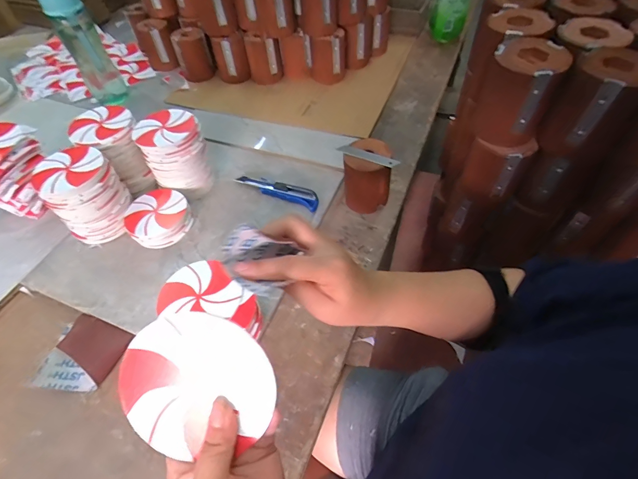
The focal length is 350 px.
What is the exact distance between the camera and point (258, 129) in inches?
29.03

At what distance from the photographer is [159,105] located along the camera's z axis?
2.704ft

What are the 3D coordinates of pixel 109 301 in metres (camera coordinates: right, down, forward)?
(-0.311, 0.091, 0.517)

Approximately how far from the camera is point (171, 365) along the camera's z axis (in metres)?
0.23

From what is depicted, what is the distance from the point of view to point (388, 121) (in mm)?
740

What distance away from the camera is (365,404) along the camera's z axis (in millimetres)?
499

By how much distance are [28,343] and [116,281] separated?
0.464 feet

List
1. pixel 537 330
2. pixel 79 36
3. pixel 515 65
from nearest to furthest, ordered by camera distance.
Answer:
pixel 537 330
pixel 515 65
pixel 79 36

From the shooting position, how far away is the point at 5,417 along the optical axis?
1.449ft

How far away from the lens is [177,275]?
17.32 inches

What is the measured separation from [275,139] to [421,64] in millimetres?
463

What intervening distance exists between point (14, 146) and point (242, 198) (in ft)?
1.21

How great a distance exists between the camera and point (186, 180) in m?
0.59

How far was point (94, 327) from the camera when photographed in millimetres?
494

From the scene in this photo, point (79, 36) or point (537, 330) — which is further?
point (79, 36)

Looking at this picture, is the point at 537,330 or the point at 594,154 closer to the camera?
the point at 537,330

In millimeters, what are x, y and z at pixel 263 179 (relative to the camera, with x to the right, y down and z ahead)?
(-103, -111, 642)

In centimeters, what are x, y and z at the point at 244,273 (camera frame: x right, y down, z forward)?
(-5.3, 2.4, 24.7)

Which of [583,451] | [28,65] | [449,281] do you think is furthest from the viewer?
[28,65]

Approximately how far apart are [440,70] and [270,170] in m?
0.52

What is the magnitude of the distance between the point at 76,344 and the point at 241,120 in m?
0.53
